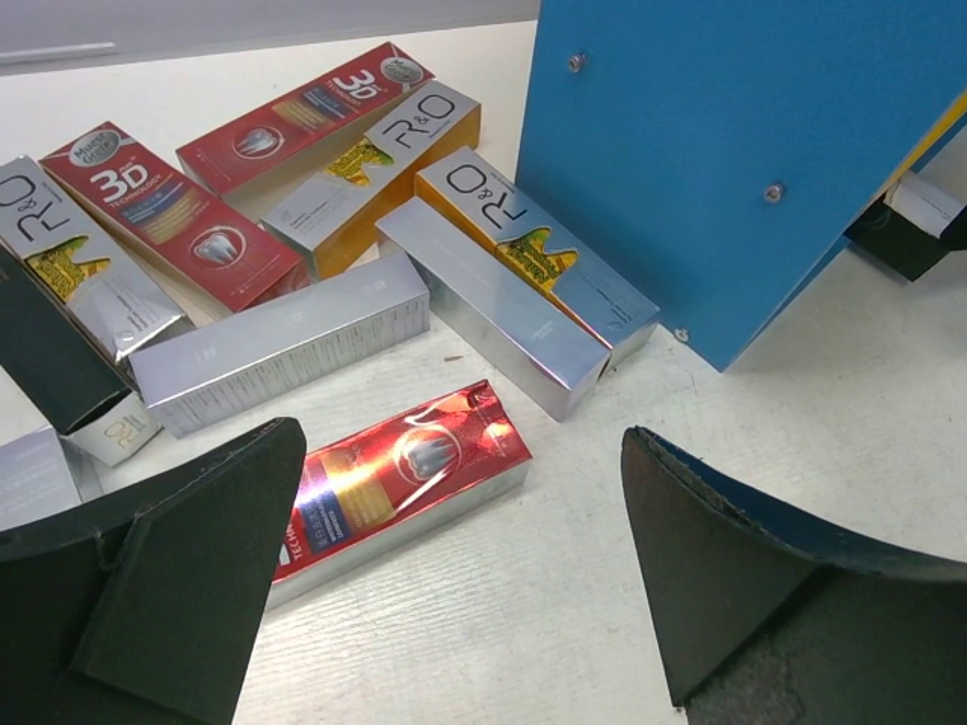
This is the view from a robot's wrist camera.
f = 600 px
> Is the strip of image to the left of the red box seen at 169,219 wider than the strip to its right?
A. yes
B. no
B
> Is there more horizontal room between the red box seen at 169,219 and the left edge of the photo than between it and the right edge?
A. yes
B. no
B
